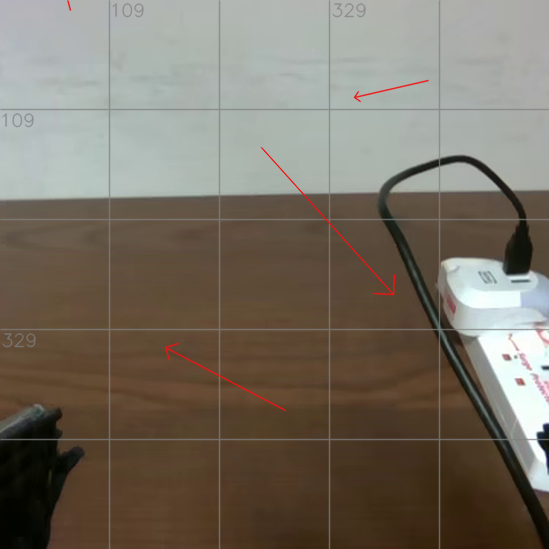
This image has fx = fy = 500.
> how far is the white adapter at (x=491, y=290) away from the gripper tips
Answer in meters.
I estimate 0.277 meters.
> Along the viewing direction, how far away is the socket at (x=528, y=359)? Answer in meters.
It's 0.319 meters away.
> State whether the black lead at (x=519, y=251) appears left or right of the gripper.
Hmm, right.
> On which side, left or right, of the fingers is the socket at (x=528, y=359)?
From what I can see, right.
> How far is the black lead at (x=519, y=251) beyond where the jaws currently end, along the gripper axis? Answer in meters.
About 0.245 meters along the axis.
